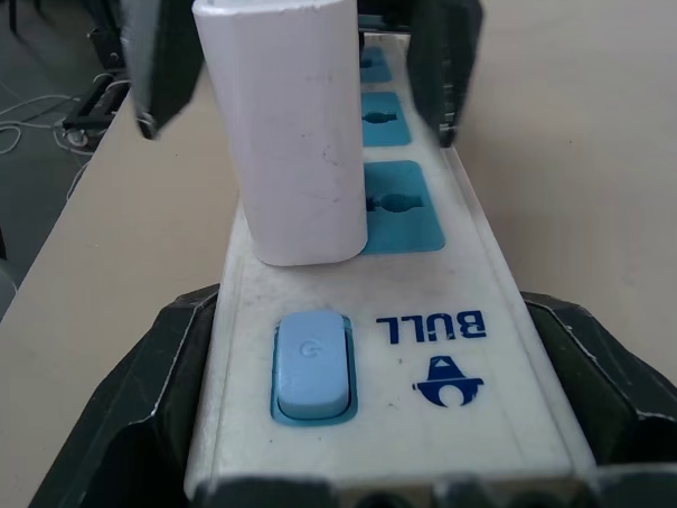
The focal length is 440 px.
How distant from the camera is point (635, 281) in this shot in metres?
0.134

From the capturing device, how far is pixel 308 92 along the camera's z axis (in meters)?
0.066

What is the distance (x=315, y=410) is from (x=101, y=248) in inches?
4.19

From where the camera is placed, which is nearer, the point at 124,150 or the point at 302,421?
the point at 302,421

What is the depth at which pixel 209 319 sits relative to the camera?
81mm

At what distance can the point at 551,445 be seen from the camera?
61 mm

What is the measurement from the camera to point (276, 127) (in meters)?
0.069

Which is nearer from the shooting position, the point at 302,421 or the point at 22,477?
the point at 302,421

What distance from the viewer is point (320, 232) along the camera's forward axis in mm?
80

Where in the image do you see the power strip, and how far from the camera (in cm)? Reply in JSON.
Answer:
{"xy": [422, 360], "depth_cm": 7.1}

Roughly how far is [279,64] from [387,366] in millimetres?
49

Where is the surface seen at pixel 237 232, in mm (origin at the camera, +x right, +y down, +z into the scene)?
(-20, -4, 89)

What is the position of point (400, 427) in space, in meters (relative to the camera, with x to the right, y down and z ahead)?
(0.009, 0.025, 0.064)

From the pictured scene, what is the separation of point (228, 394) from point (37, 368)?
0.073 meters

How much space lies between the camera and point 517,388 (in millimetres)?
67

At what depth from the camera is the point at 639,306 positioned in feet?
0.418

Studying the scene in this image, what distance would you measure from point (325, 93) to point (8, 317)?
111 millimetres

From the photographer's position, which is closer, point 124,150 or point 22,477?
point 22,477
